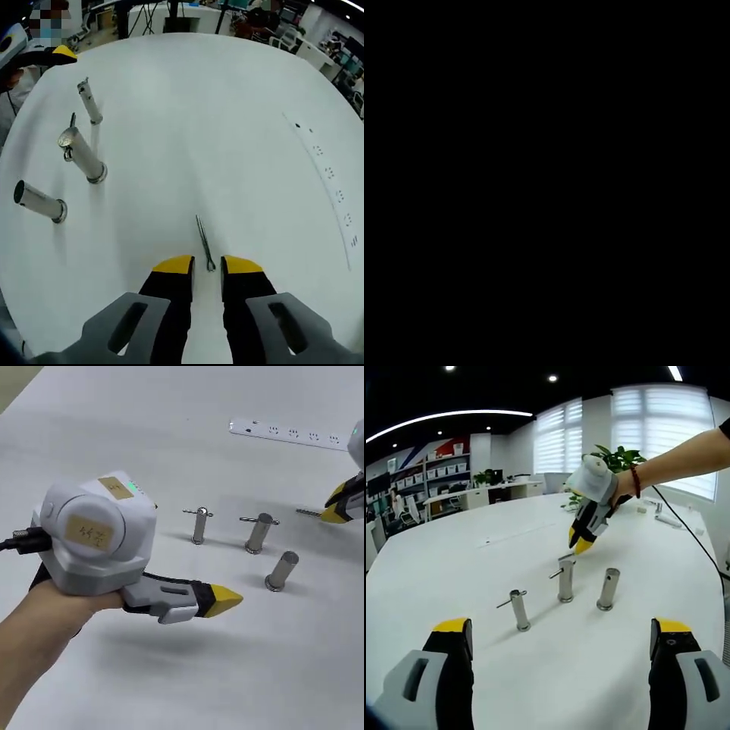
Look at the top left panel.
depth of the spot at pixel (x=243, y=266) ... 8.2 cm.
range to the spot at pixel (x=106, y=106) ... 19.8 cm.
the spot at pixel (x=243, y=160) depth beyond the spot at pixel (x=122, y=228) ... 3.5 cm.
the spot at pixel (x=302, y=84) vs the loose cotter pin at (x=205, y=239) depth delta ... 15.4 cm.
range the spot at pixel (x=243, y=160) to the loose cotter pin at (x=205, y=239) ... 9.7 cm.
